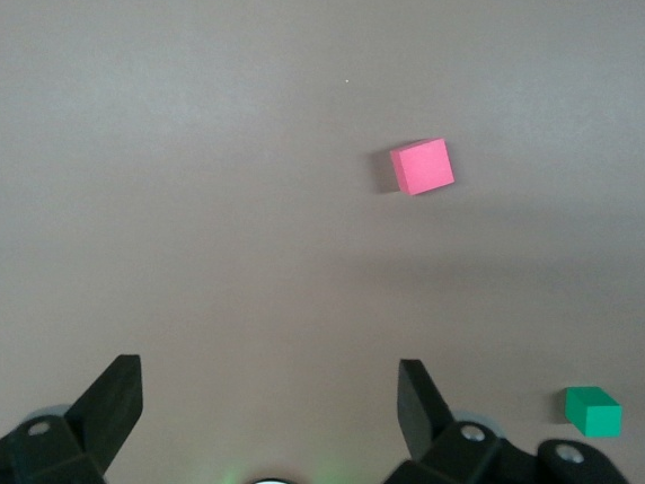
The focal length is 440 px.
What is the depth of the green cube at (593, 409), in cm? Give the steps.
Real size ≈ 7.1 cm
Endpoints: (593, 387), (593, 437)
Size in pixels = 437 - 387 = 50 px
Distance from the camera = focal length · real size / size in pixels = 440 · 7.1 / 50 = 62.5 cm
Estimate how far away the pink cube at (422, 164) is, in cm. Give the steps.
Real size ≈ 6.4 cm
Endpoints: (416, 142), (429, 190)
Size in pixels = √((429 - 416)² + (190 - 142)²) = 50 px
Distance from the camera = focal length · real size / size in pixels = 440 · 6.4 / 50 = 56.3 cm
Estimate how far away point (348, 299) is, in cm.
65.8
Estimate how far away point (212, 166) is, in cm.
62.8
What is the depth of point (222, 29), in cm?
59.5
